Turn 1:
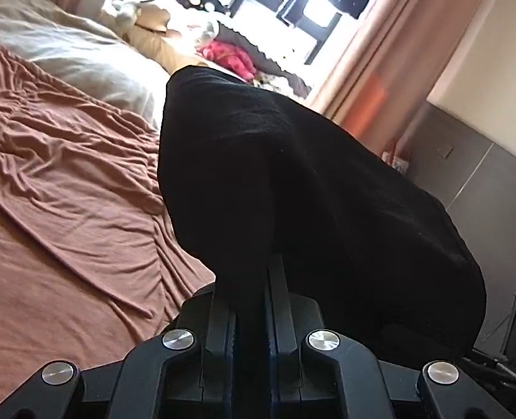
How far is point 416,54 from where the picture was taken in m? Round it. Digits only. 2.0
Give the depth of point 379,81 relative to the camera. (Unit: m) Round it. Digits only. 2.0
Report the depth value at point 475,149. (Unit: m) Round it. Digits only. 1.9
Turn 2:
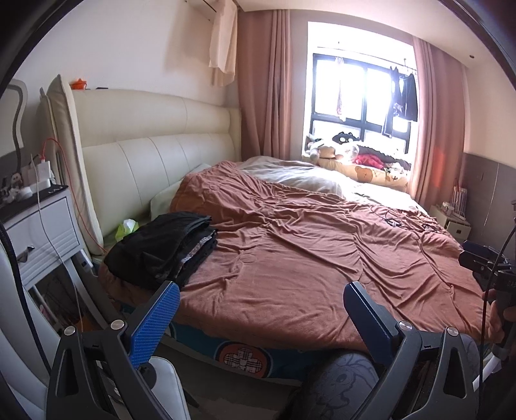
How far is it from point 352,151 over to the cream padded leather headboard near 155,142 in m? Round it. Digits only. 1.7
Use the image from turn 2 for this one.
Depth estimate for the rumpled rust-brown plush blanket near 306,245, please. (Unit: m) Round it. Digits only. 0.7
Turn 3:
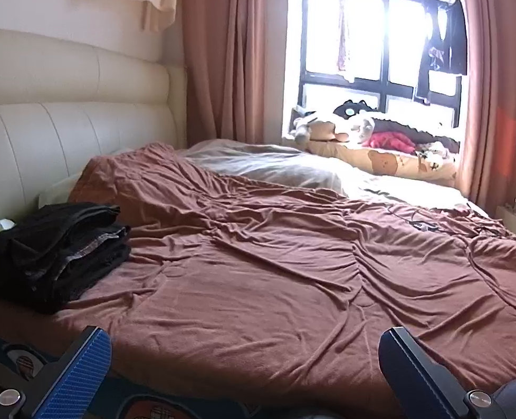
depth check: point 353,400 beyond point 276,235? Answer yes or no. No
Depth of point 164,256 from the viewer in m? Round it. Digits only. 0.7
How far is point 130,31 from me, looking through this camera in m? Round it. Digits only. 1.4
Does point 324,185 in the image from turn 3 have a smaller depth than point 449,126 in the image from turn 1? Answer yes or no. Yes
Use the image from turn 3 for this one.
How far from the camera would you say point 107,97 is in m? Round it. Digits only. 1.2
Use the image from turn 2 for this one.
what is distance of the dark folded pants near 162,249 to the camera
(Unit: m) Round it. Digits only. 0.4
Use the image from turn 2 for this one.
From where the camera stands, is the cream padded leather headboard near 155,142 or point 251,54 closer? cream padded leather headboard near 155,142
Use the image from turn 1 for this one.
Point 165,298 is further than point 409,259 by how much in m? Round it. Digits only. 0.5
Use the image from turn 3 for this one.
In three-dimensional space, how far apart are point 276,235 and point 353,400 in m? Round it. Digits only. 0.6
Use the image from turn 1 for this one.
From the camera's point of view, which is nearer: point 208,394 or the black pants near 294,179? point 208,394
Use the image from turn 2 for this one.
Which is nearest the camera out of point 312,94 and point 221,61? point 221,61
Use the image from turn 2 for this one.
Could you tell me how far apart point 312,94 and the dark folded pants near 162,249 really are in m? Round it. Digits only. 2.5
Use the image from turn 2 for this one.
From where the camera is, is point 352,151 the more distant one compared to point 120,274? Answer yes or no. Yes
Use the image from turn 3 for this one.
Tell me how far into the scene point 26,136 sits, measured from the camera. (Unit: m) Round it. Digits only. 0.8
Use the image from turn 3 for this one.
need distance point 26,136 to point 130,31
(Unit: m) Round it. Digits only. 1.0
